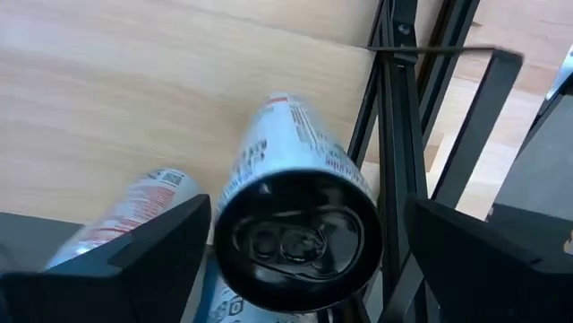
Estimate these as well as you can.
If the image is split into two equal columns numbered 0 and 1 from the left, which holds the black frame tubes at pixel (393, 161), column 0 or column 1?
Column 1.

Which half of the frame is the worse place to drop a tool that must not touch the part of the black frame tubes at pixel (393, 161), left or right?
Right.

